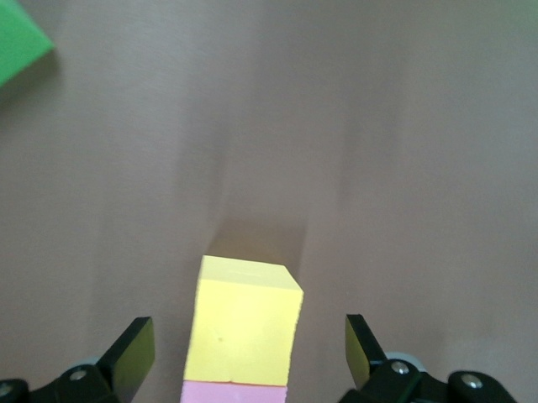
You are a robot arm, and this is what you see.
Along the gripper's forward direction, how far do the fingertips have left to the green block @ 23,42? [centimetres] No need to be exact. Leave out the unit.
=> 5
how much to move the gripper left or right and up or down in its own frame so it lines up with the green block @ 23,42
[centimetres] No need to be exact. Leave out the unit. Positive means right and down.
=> (-14, -15)
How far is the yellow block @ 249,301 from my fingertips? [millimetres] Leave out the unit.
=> 26
